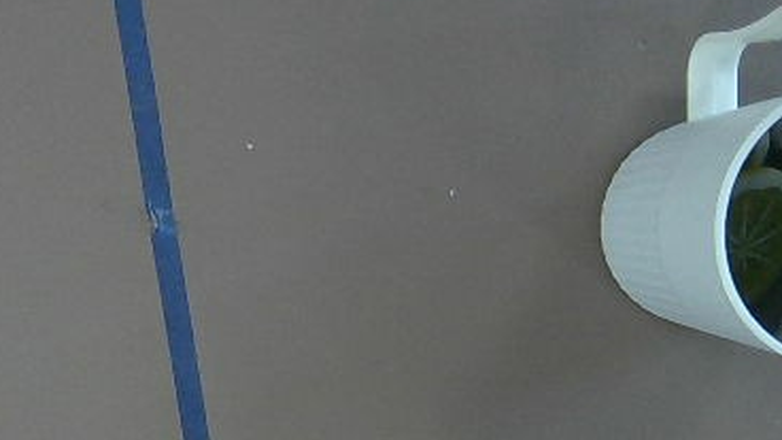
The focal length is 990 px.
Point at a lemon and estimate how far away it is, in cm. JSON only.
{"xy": [763, 220], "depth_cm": 36.1}
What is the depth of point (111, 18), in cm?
36.4
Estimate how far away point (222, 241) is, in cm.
37.3
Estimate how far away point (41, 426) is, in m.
0.38
